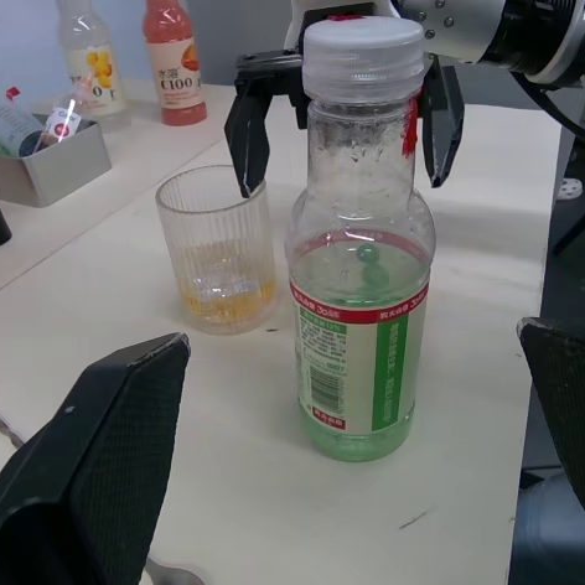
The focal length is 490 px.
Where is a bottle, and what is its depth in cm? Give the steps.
Position in the image: (361, 244)
Endpoints: (288, 239), (435, 239)
Size in pixels = 435 - 288 = 147 px
True size ≈ 5.9 cm
Depth = focal length × true size / size in pixels = 490 × 5.9 / 147 = 19.7 cm
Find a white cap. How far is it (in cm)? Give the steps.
Position in the image: (361, 61)
Endpoints: (304, 62), (423, 57)
Size in pixels = √((423 - 304)² + (62 - 57)²) = 119 px
True size ≈ 3.8 cm
Depth = focal length × true size / size in pixels = 490 × 3.8 / 119 = 15.6 cm
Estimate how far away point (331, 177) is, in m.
0.179
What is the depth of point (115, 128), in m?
0.645
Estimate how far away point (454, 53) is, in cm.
29.0
